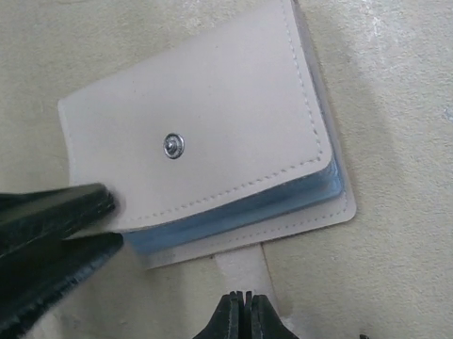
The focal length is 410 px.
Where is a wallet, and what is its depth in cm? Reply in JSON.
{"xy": [202, 131], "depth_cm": 13.3}
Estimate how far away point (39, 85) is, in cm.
20.0
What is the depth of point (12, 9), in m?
0.199
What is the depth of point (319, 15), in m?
0.148
